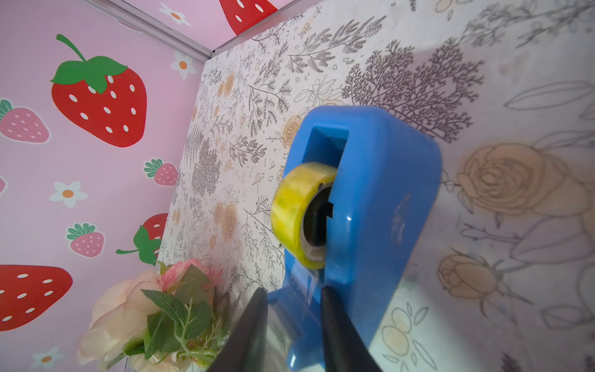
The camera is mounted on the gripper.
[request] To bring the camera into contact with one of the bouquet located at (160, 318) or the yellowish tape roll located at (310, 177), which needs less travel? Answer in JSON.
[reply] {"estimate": "the yellowish tape roll"}
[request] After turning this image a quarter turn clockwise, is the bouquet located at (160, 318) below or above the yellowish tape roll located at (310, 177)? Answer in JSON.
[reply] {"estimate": "above"}
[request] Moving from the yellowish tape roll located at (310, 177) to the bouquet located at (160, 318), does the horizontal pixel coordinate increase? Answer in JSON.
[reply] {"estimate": "no"}
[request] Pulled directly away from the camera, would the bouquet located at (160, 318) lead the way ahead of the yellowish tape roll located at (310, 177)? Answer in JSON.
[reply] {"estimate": "yes"}
